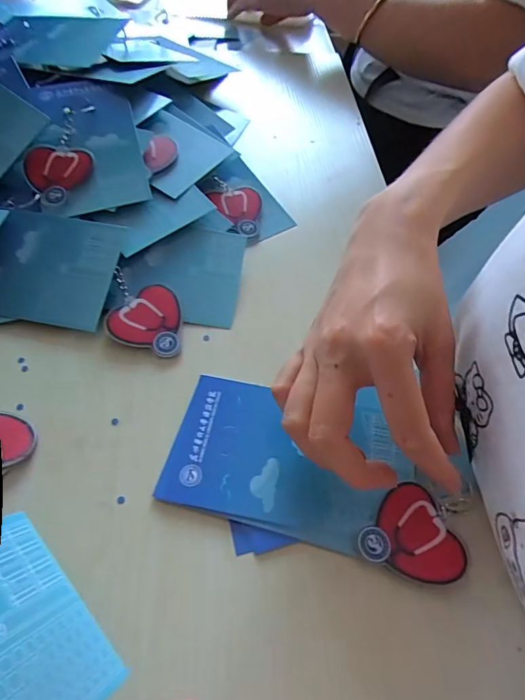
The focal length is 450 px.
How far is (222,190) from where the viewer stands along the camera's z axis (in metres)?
0.38

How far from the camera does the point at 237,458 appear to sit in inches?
9.96

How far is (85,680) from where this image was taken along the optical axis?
160 mm

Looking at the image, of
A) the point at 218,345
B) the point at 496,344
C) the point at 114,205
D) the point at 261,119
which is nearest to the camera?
the point at 496,344

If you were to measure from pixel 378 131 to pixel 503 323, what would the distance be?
0.65 metres

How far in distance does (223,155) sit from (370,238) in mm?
191

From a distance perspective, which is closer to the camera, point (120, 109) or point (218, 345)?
point (218, 345)

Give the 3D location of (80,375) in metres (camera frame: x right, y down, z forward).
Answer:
(-0.115, 0.016, 0.282)

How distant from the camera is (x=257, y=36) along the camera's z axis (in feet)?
2.19

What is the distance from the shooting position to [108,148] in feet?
1.16

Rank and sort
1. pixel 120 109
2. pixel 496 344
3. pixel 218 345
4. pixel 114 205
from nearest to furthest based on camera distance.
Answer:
pixel 496 344
pixel 218 345
pixel 114 205
pixel 120 109

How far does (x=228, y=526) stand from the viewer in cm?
23.5

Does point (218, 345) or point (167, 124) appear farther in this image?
point (167, 124)

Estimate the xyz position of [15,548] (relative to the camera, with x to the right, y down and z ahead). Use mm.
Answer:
(-99, 80, 179)

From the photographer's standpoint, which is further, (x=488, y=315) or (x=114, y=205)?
(x=114, y=205)

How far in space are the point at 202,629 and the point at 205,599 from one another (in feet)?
0.04

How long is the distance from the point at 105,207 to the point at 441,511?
0.989 feet

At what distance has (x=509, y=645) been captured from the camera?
0.21 m

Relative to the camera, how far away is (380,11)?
0.52 m

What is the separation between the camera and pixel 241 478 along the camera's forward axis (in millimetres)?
246

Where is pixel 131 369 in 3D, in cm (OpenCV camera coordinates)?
(-8.4, 1.2, 28.6)

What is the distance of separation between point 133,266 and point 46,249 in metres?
0.06

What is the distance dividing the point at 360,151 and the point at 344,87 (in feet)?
0.46
